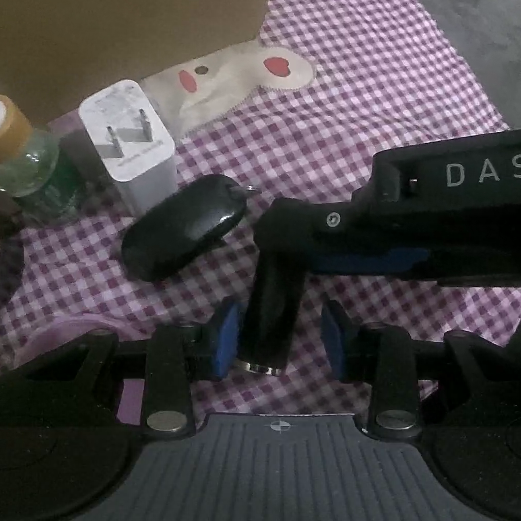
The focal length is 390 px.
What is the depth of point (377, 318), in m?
0.182
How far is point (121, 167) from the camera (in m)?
0.134
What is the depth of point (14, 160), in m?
0.108
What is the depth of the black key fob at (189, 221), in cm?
17.7
